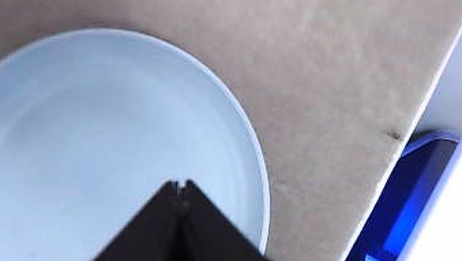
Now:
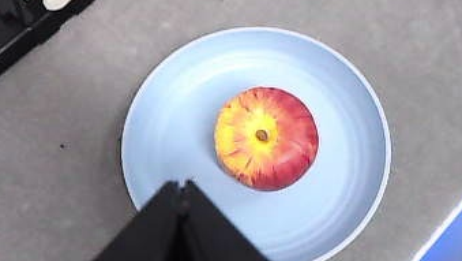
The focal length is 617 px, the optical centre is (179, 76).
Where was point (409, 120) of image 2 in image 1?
[289, 114]
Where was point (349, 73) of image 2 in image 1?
[201, 73]
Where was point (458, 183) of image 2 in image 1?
[359, 189]
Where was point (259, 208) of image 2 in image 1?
out of view
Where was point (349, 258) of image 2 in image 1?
out of view
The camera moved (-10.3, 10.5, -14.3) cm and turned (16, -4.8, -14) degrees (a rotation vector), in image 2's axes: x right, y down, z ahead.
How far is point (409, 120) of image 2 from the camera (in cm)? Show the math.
In image 1: (289, 114)
Lens distortion: small
Corrected for the turn = (289, 114) rotated by (-16, 4.8, 14) degrees = (316, 331)
Parallax in y = 331 - 120 = 211 px
Pixels from centre = 331 - 76 = 255 px
Depth = (focal length * move down - pixels from centre * move ahead) / parallax = (617 * 10.5 - 255 * (-14.3)) / 211 = (6478.5 - (-3646.5)) / 211 = 10125 / 211 = 48.0 cm
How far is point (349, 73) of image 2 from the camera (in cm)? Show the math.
In image 1: (201, 73)
Lens distortion: small
Corrected for the turn = (201, 73) rotated by (-16, 4.8, 14) degrees = (233, 261)
Parallax in y = 261 - 73 = 188 px
Pixels from centre = 261 - 76 = 185 px
Depth = (focal length * move down - pixels from centre * move ahead) / parallax = (617 * 10.5 - 185 * (-14.3)) / 188 = (6478.5 - (-2645.5)) / 188 = 9124 / 188 = 48.5 cm
